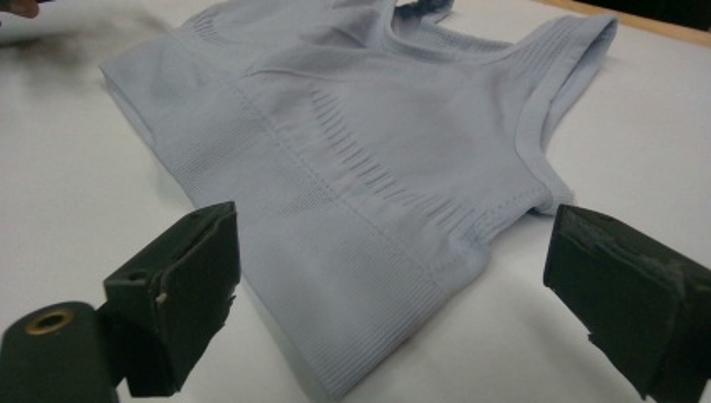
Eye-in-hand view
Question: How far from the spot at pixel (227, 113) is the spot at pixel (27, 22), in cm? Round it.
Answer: 36 cm.

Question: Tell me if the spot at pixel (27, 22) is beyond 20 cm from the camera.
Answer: Yes.

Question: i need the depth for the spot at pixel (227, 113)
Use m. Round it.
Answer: 0.20 m.

